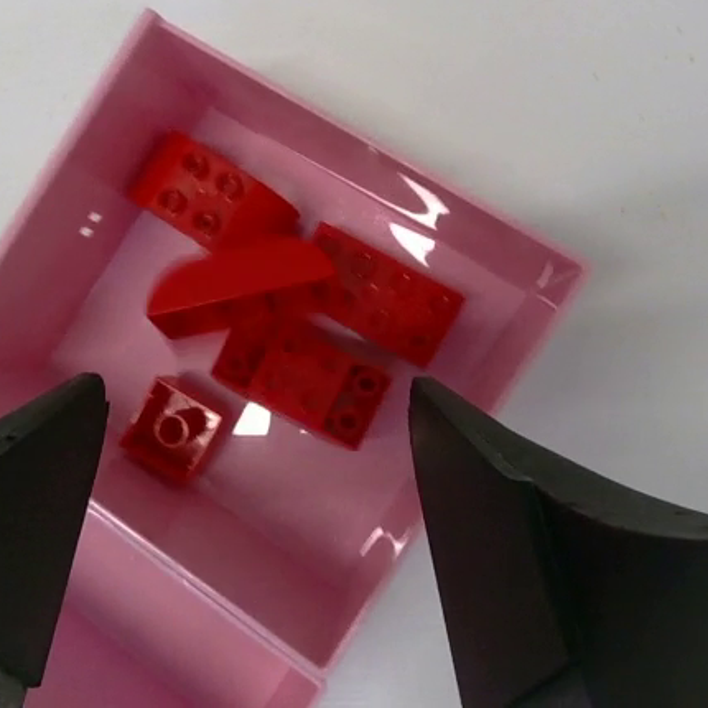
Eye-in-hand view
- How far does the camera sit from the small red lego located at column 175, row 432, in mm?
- Around 258 millimetres.
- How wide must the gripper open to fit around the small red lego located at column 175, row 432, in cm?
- Approximately 3.1 centimetres.
